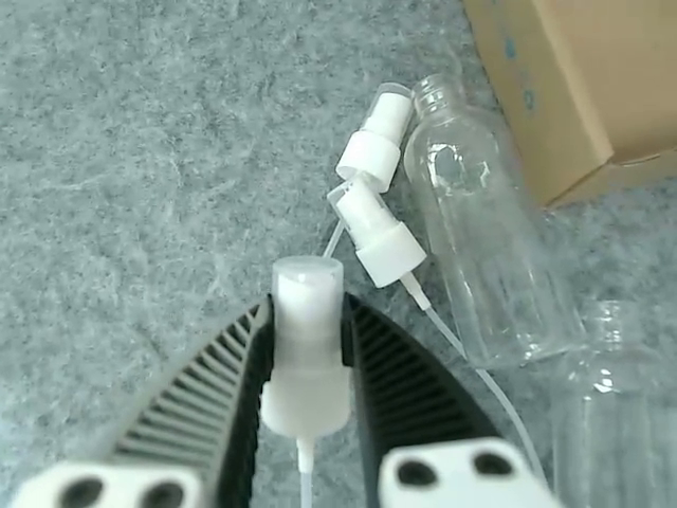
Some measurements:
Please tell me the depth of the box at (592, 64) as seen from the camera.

0.223 metres.

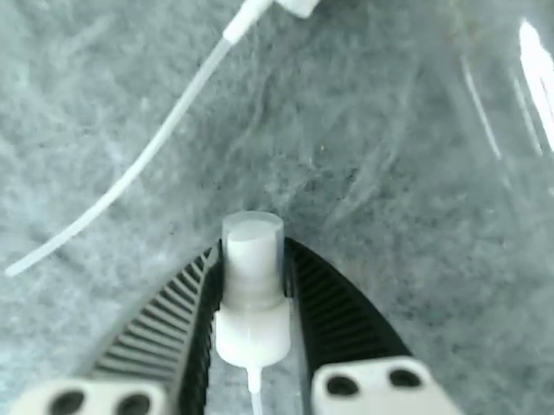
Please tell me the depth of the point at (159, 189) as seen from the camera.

0.125 metres.

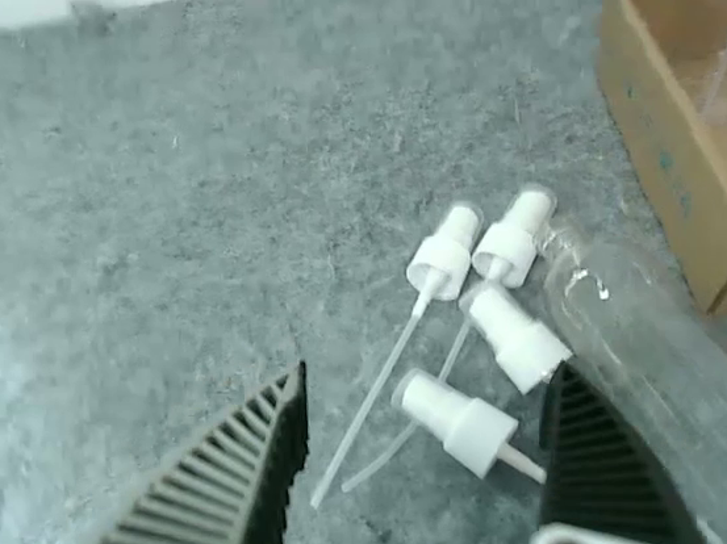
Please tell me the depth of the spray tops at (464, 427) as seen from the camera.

0.202 metres.

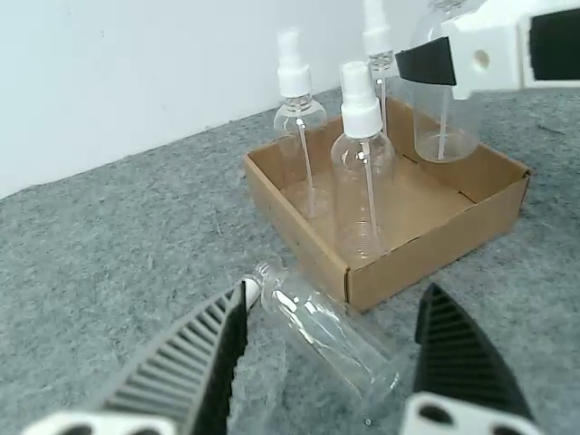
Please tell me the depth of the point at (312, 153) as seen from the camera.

0.313 metres.

